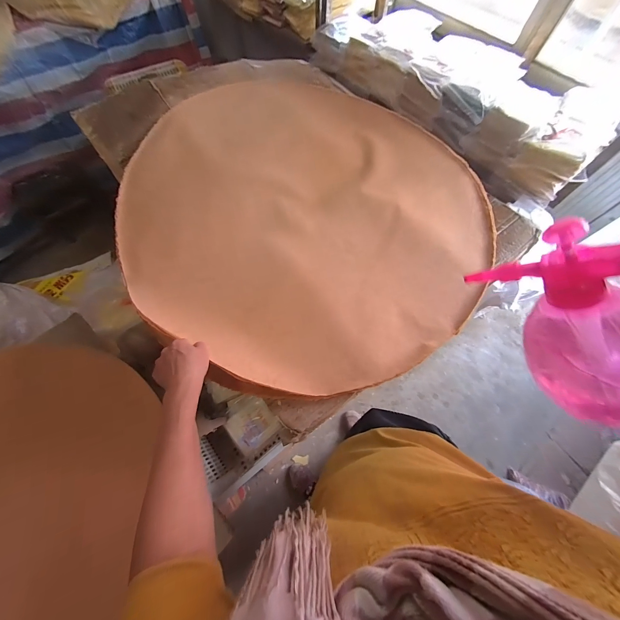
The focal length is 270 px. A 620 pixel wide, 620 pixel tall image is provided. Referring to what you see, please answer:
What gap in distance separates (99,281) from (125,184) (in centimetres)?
52.5

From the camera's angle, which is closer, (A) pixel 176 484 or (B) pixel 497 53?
(A) pixel 176 484

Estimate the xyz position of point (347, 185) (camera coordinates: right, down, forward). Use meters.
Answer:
(0.096, -0.316, 0.674)

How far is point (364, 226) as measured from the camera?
0.623 m

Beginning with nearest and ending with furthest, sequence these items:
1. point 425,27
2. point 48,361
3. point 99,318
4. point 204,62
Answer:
point 48,361
point 99,318
point 425,27
point 204,62

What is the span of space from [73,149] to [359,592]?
2.187 metres

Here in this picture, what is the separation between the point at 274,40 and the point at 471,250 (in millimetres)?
1837

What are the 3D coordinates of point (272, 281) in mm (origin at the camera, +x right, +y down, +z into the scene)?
(-82, -62, 582)

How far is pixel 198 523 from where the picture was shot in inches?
11.71

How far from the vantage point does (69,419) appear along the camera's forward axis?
69.6 cm

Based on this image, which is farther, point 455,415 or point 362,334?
point 455,415

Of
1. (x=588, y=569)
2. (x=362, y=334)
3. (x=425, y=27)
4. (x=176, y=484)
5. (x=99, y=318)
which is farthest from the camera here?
(x=425, y=27)

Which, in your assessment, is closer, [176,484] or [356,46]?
[176,484]

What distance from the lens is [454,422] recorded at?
1.274 metres

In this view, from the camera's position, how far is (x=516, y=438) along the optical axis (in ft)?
4.066

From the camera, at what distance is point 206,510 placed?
31.5 centimetres

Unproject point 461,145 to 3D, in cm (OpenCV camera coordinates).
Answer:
(53.0, -57.6, 92.9)

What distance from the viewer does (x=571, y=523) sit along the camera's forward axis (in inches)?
8.16

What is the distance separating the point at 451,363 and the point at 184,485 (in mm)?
1410

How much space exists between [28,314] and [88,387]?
0.391m

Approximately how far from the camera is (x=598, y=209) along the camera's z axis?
4.266ft

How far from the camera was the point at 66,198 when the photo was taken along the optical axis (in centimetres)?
162.7

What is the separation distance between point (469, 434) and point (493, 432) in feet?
0.372
